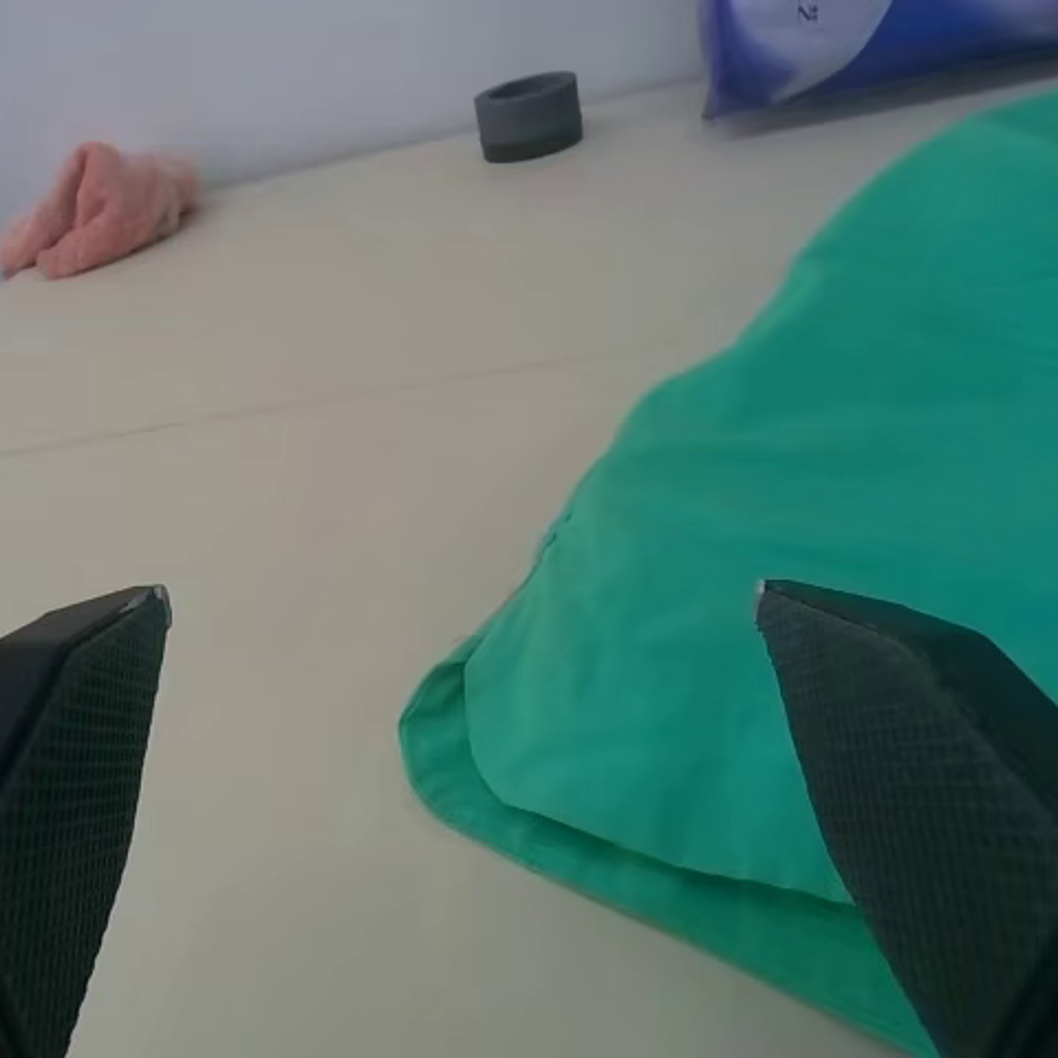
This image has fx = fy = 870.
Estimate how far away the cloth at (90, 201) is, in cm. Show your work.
Real span ≈ 7.3 cm
Opposite edges: (71, 154), (113, 259)
Span in pixels = √((113 - 71)² + (259 - 154)²) = 113 px
Distance = focal length · real span / span in pixels = 870 · 7.3 / 113 = 56.2 cm
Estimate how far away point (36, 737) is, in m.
0.067
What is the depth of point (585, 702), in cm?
16.2
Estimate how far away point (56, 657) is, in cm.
7.4
